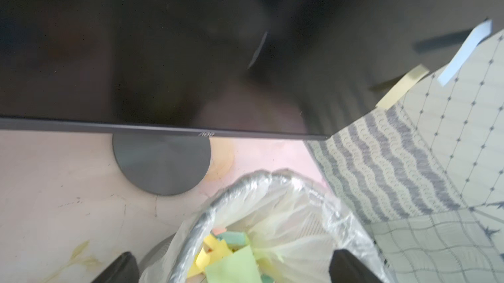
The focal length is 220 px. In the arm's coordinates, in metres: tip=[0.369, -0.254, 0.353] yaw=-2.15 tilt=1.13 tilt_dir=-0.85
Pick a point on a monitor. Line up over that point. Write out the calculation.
Monitor: pixel (58, 46)
Going straight down, the gripper lands at: (185, 273)
Gap right in the picture ≈ -0.108 m
Gap up in the picture ≈ 0.114 m
Picture right, in the arm's axes = (cos(yaw), sin(yaw)) = (cos(-2.15), sin(-2.15)) = (-0.547, -0.837)
Picture up, in the arm's axes = (-sin(yaw), cos(yaw)) = (0.837, -0.547)
Move = gap right × picture right + gap up × picture up = -0.108 × (-0.547, -0.837) + 0.114 × (0.837, -0.547) = (0.154, 0.028) m
New position = tip + move = (0.369, -0.254) + (0.154, 0.028) = (0.523, -0.226) m
Distance to move = √(0.154² + 0.028²) = 0.157 m
Already lined up (within 0.02 m)? 0.157 ≥ 0.02, so no
